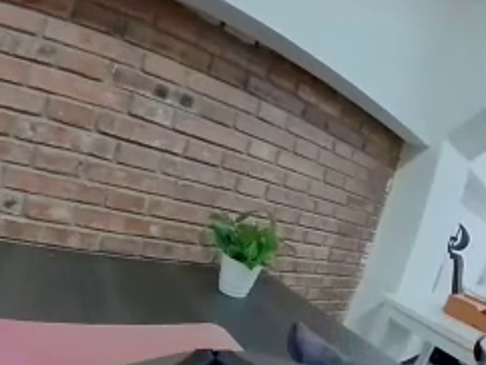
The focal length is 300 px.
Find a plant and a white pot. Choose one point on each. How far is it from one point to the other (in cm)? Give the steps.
Plant: pixel (250, 243), depth: about 75.1 cm
White pot: pixel (235, 279), depth: about 74.0 cm
Difference across the image: about 9.7 cm
Depth difference = 75.1 - 74.0 = 1.1 cm
Distance = sqrt(difference across the image^2 + depth difference^2) = sqrt(9.7^2 + 1.1^2) = 9.8 cm
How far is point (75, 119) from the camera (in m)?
0.66
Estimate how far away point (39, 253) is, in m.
0.64
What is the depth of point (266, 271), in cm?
103.1
